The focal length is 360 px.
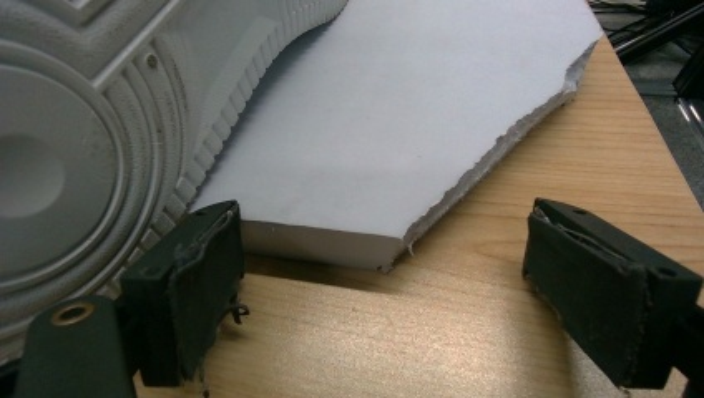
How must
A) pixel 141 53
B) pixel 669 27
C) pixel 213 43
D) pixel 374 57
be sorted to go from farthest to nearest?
pixel 669 27 > pixel 374 57 > pixel 213 43 > pixel 141 53

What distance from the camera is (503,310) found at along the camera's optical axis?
0.097 metres

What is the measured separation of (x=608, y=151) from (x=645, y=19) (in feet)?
5.637

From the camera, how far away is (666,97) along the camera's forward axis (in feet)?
3.533

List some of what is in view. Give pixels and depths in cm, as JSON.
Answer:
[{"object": "wooden desk", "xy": [465, 274], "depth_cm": 10.4}]

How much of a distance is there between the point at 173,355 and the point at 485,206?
97mm

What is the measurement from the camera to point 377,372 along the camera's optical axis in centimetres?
8.9

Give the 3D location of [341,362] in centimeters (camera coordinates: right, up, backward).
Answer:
(-0.3, -4.1, -9.1)

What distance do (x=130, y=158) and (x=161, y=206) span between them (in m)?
0.016

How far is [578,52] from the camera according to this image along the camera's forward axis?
0.137 m

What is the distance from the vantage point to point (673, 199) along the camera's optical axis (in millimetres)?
115

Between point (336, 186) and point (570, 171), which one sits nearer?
point (336, 186)

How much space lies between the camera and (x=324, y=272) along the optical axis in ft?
0.351

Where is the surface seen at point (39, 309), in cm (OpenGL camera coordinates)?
(-5.5, -2.0, -6.3)

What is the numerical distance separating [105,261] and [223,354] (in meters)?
0.038

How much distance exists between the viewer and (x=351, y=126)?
0.392ft

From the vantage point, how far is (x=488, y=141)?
111 millimetres

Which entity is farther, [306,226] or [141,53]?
[306,226]
